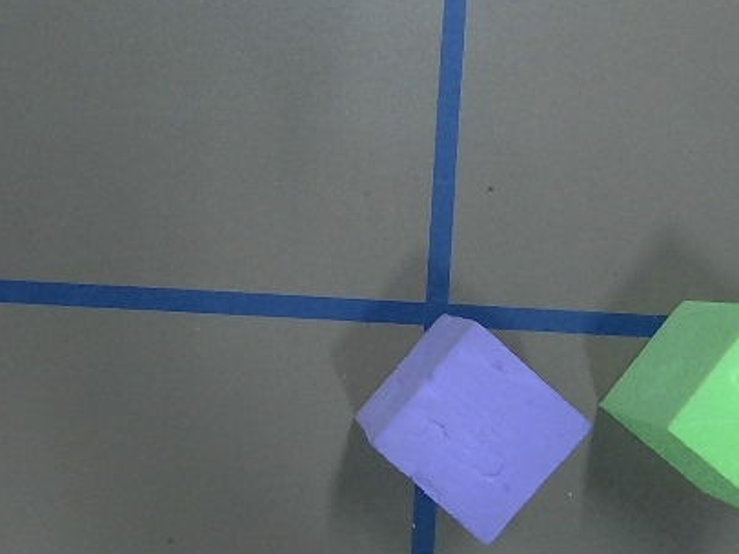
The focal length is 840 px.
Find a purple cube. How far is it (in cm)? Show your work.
Location: (463, 418)
Edges: (418, 484), (524, 363)
Apparent size = sqrt((524 - 418)**2 + (484 - 363)**2) = 161 px
Physical size ~ 5.9 cm
Distance = focal length * physical size / apparent size = 840 * 5.9 / 161 = 30.8 cm
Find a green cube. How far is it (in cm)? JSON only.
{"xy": [730, 396], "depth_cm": 31.3}
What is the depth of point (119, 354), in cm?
36.5
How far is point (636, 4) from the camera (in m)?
0.375
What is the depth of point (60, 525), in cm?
36.2
